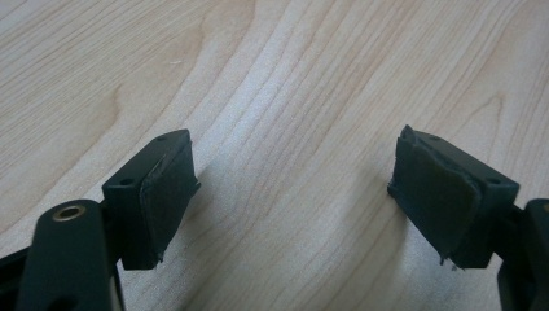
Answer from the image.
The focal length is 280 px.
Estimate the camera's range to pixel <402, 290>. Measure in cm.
8.8 centimeters
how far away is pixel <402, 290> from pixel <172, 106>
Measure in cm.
10.8 centimeters
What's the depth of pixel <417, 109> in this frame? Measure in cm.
11.7 centimeters
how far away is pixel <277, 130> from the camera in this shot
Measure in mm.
113 millimeters
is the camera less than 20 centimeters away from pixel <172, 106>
yes
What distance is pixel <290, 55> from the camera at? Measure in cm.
13.0 centimeters
